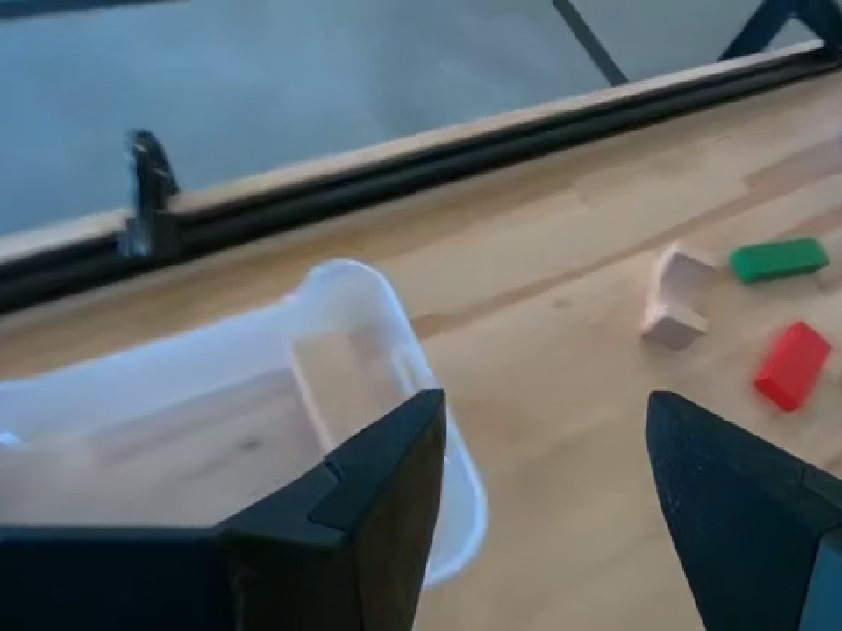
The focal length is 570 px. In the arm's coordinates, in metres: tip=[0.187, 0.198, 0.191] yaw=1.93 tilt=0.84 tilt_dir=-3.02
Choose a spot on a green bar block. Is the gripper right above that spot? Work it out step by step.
Green bar block: pixel (763, 262)
Spot straight below the gripper: (424, 536)
Offset right in the image ≈ 0.233 m
Offset up in the image ≈ 0.190 m
Image right, in the arm's axes = (cos(yaw), sin(yaw)) = (cos(1.93), sin(1.93)) = (-0.352, 0.936)
Image up, in the arm's axes = (-sin(yaw), cos(yaw)) = (-0.936, -0.352)
Move = offset right * image right + offset up * image up = 0.233 * (-0.352, 0.936) + 0.190 * (-0.936, -0.352) = (-0.260, 0.151) m
Target = tip + move = (0.187, 0.198) + (-0.260, 0.151) = (-0.073, 0.349) m
Distance to move = sqrt((-0.260)^2 + 0.151^2) = 0.301 m
Lined up (within 0.02 m)? 0.301 >= 0.02, so no
